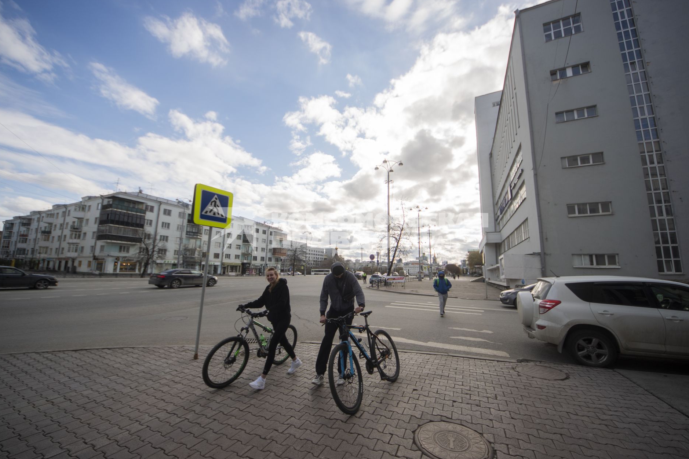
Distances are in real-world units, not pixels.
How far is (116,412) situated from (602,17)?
30424mm

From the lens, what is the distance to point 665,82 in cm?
1730

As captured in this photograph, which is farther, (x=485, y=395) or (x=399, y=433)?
(x=485, y=395)

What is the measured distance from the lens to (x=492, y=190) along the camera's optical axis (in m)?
47.6

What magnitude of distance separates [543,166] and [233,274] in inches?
2598

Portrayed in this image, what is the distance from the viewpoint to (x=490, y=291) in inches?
957

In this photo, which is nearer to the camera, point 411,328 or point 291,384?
point 291,384

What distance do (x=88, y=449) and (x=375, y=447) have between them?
2.63 metres

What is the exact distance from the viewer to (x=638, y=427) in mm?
2902

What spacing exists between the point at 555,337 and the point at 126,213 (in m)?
64.4

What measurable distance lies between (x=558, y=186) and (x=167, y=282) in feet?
89.0

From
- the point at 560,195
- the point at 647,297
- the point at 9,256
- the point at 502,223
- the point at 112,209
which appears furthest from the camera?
the point at 9,256

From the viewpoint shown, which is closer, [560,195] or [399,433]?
[399,433]

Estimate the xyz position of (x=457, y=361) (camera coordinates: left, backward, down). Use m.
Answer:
(-2.11, -5.11, 2.46)

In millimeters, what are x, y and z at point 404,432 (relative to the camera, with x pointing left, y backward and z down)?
(-617, -2816, 2082)

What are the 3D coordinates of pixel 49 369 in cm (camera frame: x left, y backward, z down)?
(477, -451, 227)

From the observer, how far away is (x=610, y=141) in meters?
17.2

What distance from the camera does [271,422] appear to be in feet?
9.76

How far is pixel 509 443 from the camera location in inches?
104

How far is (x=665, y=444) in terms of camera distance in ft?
8.52

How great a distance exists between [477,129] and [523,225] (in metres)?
37.4

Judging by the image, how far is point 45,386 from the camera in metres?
3.86

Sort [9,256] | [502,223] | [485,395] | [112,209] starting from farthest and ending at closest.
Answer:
1. [9,256]
2. [112,209]
3. [502,223]
4. [485,395]
